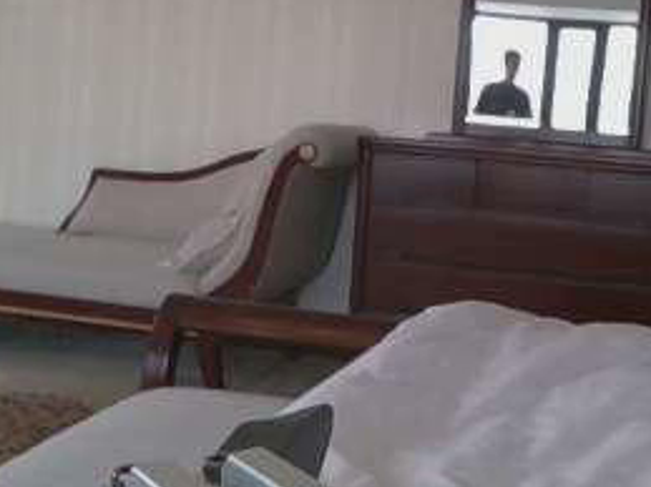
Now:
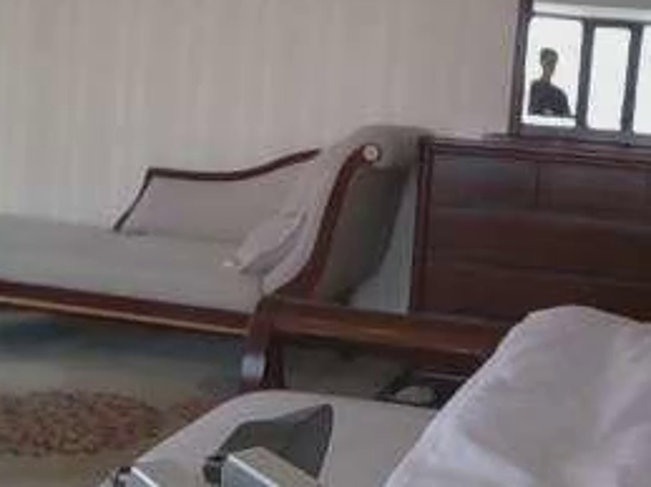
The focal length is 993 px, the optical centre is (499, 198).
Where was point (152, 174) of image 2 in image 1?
[97, 175]
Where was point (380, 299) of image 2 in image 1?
[323, 299]
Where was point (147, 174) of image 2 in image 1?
[92, 175]
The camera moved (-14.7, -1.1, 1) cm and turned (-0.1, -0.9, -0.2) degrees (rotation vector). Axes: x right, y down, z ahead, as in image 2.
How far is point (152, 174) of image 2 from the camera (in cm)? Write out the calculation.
Same point in image 1: (97, 175)
Lens distortion: small
Corrected for the turn = (97, 175) rotated by (0.1, 0.9, 0.2) degrees = (115, 172)
Parallax in x = 115 - 152 = -37 px
Pixels from centre = 115 - 499 = -384 px
Depth = (focal length * move right - pixels from centre * move ahead) / parallax = (993 * (-14.7) - (-384) * 1) / (-37) = (-14597.1 - (-384)) / (-37) = -14213.1 / (-37) = 384.1 cm
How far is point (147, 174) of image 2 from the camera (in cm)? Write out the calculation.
Same point in image 1: (92, 175)
Lens distortion: small
Corrected for the turn = (92, 175) rotated by (0.1, 0.9, 0.2) degrees = (110, 172)
Parallax in x = 110 - 147 = -37 px
Pixels from centre = 110 - 499 = -389 px
Depth = (focal length * move right - pixels from centre * move ahead) / parallax = (993 * (-14.7) - (-389) * 1) / (-37) = (-14597.1 - (-389)) / (-37) = -14208.1 / (-37) = 384.0 cm
